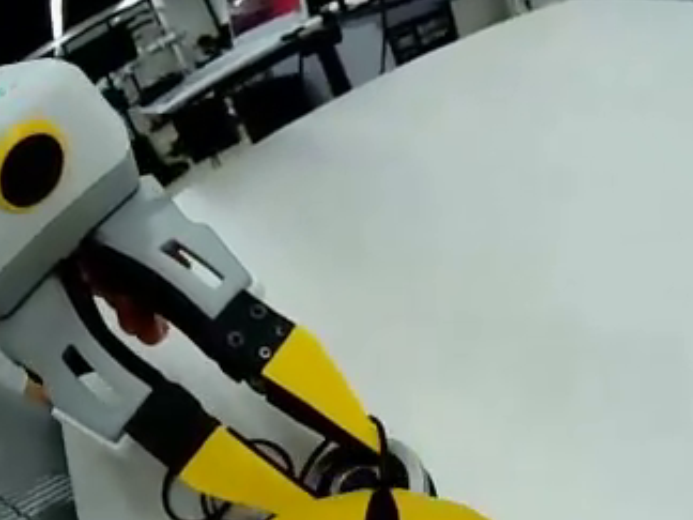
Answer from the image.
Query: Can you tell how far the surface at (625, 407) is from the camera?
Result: 13.3 cm
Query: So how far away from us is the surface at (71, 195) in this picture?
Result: 11.9 cm
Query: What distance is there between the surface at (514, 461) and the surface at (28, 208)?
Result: 17.5 cm
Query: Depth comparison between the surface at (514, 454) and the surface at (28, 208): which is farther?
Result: the surface at (514, 454)
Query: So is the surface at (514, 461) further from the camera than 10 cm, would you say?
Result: yes
